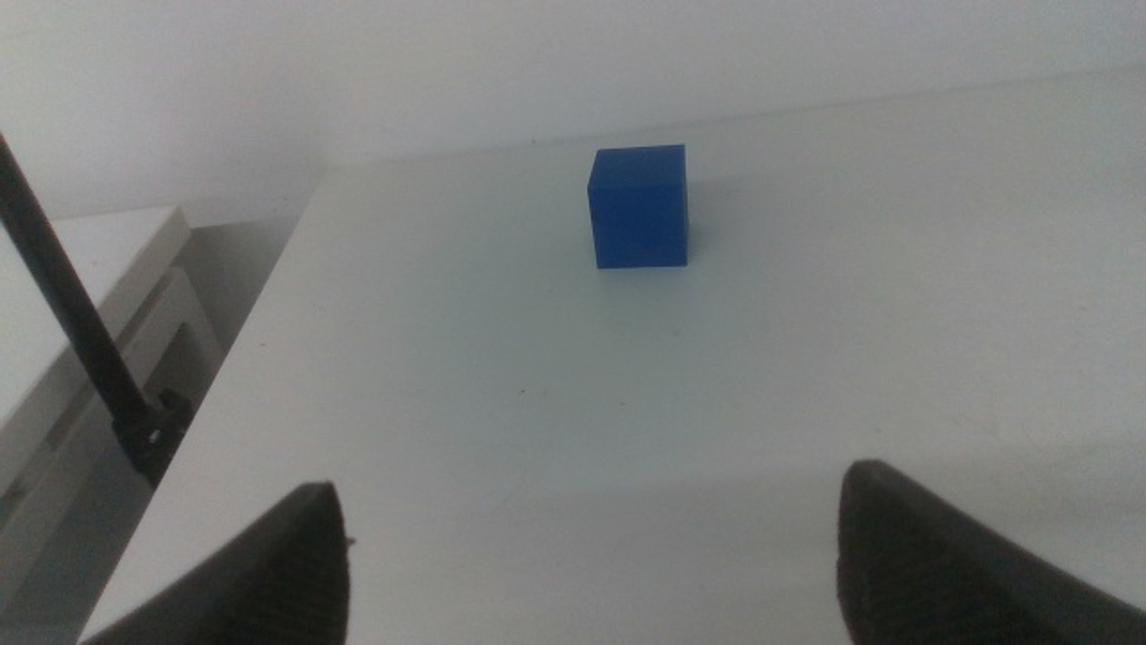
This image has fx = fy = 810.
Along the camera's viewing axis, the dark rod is 16.2 inches out.
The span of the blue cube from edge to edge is 1.9 inches.
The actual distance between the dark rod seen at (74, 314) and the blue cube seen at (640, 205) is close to 11.5 inches.
